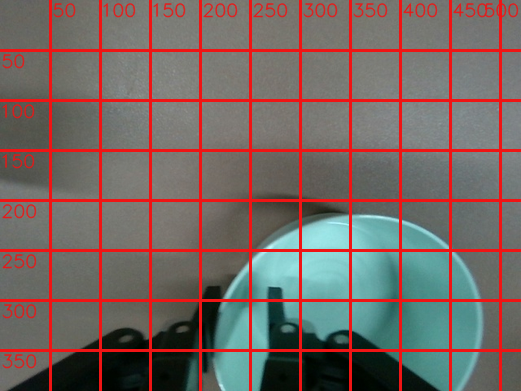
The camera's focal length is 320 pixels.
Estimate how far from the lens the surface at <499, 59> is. Close to 0.16 meters.
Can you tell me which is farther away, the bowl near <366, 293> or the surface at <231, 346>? It's the bowl near <366, 293>.
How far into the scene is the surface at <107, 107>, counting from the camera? It's about 0.15 meters away.
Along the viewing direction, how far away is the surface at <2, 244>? I'd say 0.16 meters.
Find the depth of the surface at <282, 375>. It's roughly 0.09 meters from the lens.
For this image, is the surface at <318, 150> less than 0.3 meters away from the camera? yes
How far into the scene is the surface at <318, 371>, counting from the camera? It's 0.11 meters away.
